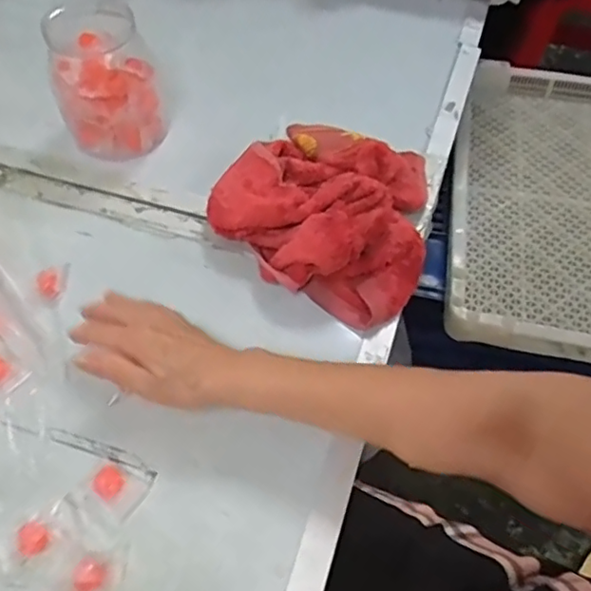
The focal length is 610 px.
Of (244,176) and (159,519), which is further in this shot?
(244,176)

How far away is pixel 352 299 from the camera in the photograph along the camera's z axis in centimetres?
52.9

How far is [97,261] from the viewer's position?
1.839 ft

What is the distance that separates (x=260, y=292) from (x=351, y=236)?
0.101m

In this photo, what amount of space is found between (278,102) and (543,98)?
1.429ft

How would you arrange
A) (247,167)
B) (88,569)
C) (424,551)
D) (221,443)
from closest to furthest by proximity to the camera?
(88,569), (221,443), (424,551), (247,167)

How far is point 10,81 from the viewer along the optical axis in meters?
0.688

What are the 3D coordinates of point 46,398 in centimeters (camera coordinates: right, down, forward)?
(-19.9, 8.2, 49.4)

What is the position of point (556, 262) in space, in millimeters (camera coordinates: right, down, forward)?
(353, -44, 815)

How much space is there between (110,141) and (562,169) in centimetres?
65.5

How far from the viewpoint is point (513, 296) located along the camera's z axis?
0.786 meters

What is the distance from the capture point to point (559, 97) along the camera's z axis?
984 millimetres

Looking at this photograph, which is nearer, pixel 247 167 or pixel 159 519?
pixel 159 519

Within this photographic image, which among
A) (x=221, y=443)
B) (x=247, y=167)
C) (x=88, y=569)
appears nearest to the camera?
(x=88, y=569)

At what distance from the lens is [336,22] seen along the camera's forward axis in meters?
0.835

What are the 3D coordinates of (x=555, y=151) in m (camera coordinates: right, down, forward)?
(0.401, -0.222, 0.926)

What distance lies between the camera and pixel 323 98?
0.921 m

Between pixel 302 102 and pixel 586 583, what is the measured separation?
737 millimetres

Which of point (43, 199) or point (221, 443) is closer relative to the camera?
point (221, 443)

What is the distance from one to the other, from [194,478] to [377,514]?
0.601ft

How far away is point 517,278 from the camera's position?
0.802 meters

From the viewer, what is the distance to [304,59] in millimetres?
893

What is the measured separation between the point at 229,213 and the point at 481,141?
547 millimetres
